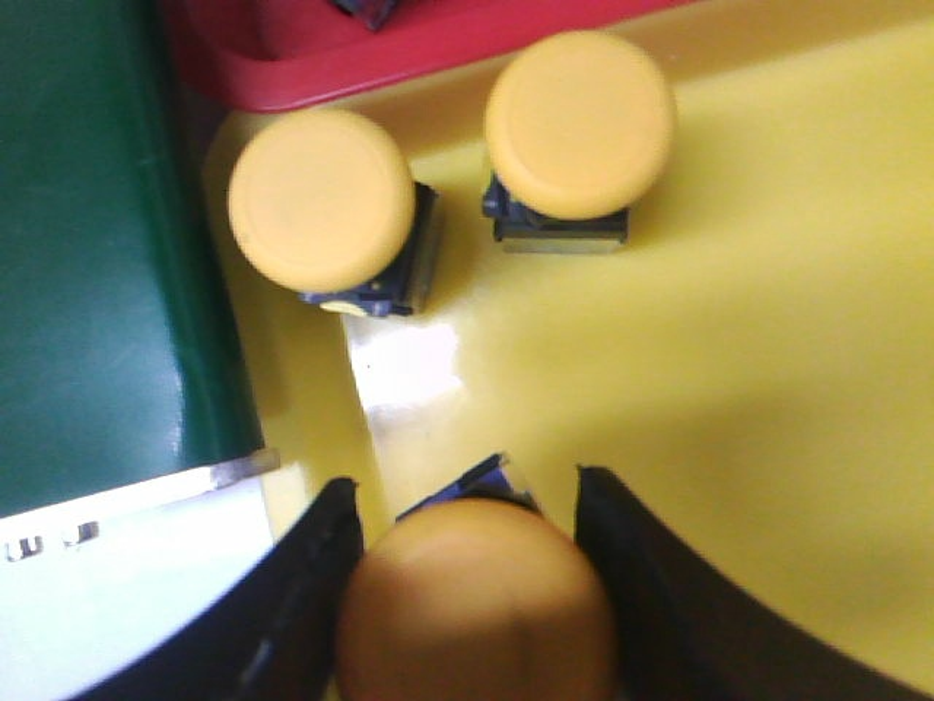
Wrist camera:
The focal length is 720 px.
**I'd like to know the distance between the red tray at (257, 54) and the yellow tray at (737, 361).
(A) 17 centimeters (B) 34 centimeters**
(A) 17 centimeters

**ok so the yellow button at (581, 108) and the red tray at (257, 54), which one is further away from the camera in this shot
(A) the yellow button (B) the red tray**
(B) the red tray

**Estimate the yellow button at (581, 108)'s real width, not how big it looks in the image. Roughly is fine.**
4 centimeters

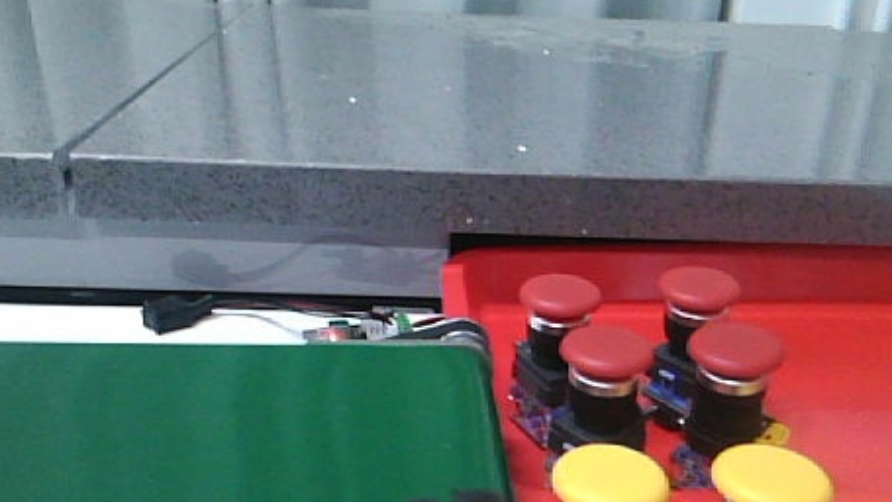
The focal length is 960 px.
**I'd like to know the distance between the large red button at (732, 350) and the yellow button at (610, 483).
(A) 19 centimeters (B) 6 centimeters (C) 11 centimeters (D) 34 centimeters**
(C) 11 centimeters

**ok so the large red button at (732, 350) and the yellow button at (610, 483), which one is further away from the camera in this shot
(A) the large red button (B) the yellow button**
(A) the large red button

**Estimate the large red button at (732, 350)'s real width, not how big it looks in the image. Roughly is fine.**
4 centimeters

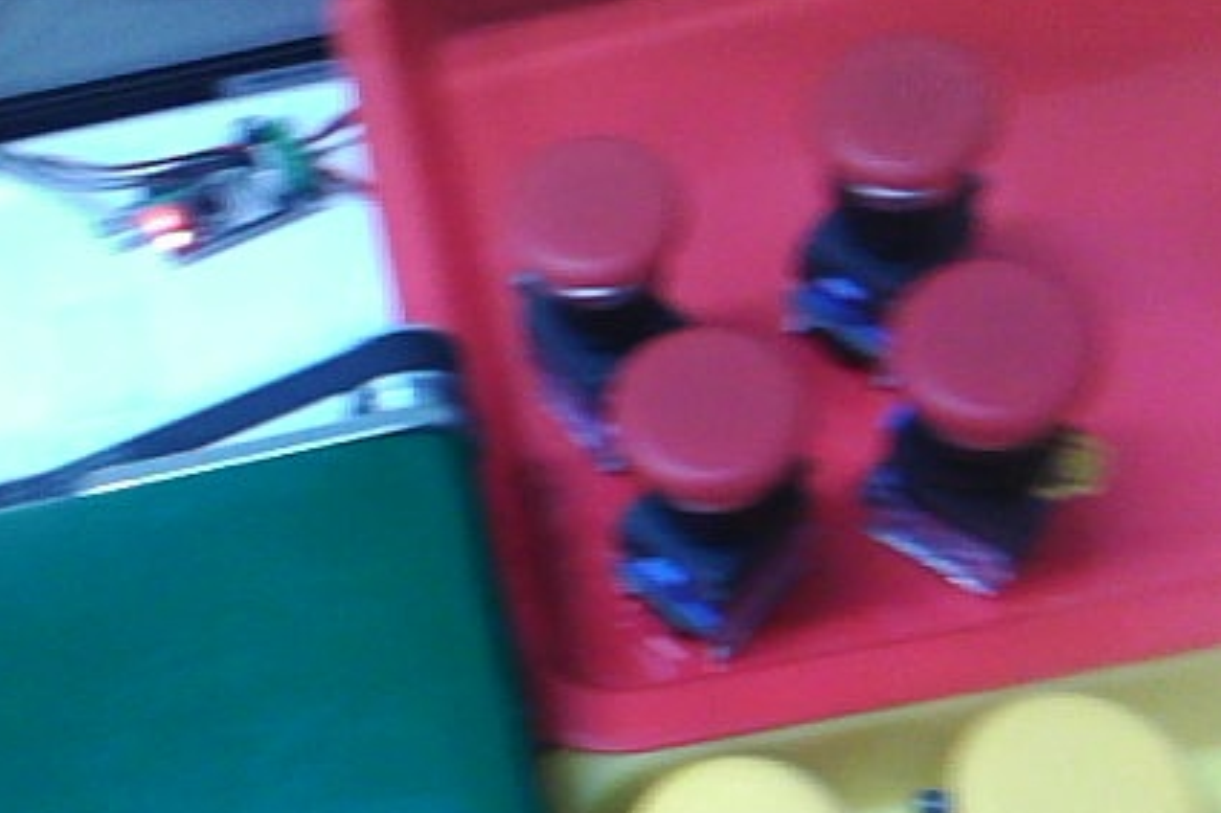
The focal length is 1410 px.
**I'd like to know the distance between the red tray at (1196, 162) and the large red button at (711, 403).
(A) 10 centimeters (B) 19 centimeters**
(B) 19 centimeters

**ok so the large red button at (711, 403) and the red tray at (1196, 162), which one is further away from the camera in this shot
(A) the red tray (B) the large red button**
(A) the red tray

